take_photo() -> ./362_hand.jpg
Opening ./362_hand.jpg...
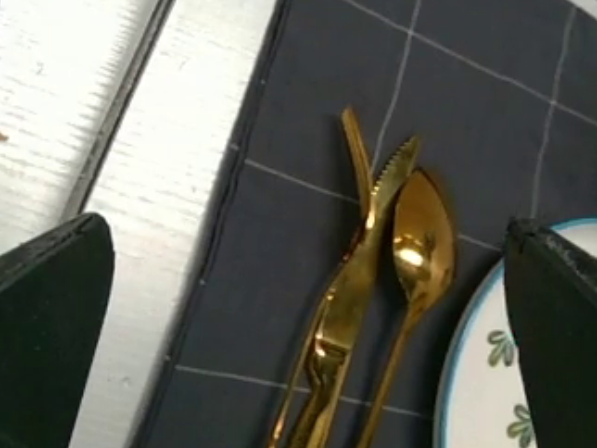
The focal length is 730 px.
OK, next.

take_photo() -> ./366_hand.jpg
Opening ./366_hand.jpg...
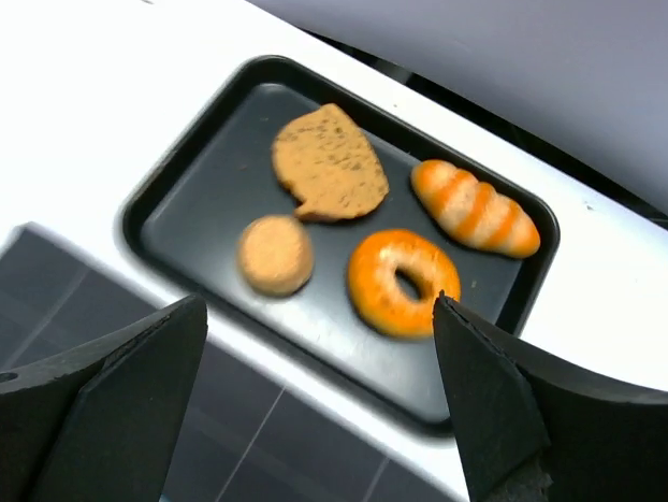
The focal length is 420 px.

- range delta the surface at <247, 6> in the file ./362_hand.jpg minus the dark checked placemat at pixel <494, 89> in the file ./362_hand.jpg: -61mm.
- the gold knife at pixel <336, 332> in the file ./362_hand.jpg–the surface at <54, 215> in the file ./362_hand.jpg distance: 127mm.
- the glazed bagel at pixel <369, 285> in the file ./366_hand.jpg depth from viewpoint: 336mm.
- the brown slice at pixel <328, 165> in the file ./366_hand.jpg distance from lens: 382mm.
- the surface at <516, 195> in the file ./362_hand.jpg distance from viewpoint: 375mm.
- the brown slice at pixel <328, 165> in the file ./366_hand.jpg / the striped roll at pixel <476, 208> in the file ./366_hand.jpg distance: 136mm.
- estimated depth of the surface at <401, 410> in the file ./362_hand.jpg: 340mm.
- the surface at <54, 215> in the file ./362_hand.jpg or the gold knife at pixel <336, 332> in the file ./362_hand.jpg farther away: The gold knife at pixel <336, 332> in the file ./362_hand.jpg.
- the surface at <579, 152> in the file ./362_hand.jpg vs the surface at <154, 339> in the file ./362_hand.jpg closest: The surface at <154, 339> in the file ./362_hand.jpg.
